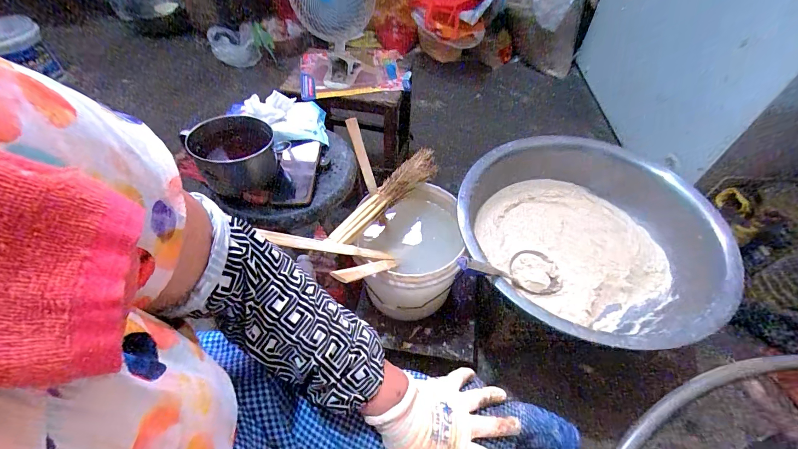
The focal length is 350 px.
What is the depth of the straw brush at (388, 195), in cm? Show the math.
Edge pixels: (326, 239), (434, 152)
Physical size across the line of sight: about 29.8 cm
Apparent size = sqrt((434 - 326)^2 + (239 - 152)^2) = 139 px
Distance = focal length * physical size / apparent size = 350 * 29.8 / 139 = 75.0 cm
